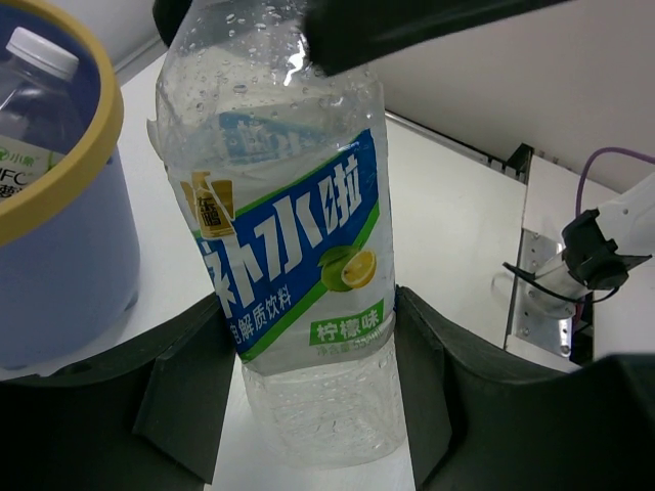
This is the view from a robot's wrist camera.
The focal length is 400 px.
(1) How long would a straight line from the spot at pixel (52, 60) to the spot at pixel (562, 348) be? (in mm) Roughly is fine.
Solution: about 653 millimetres
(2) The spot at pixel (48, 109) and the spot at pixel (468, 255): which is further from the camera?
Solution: the spot at pixel (468, 255)
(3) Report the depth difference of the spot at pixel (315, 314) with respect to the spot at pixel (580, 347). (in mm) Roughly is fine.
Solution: about -461 millimetres
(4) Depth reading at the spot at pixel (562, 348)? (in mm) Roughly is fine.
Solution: about 563 millimetres
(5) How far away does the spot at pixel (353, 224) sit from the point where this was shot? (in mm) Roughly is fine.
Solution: about 107 millimetres
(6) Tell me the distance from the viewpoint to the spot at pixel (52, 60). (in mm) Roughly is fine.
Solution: about 271 millimetres
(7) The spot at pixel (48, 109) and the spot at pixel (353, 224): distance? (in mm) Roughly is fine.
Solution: about 275 millimetres
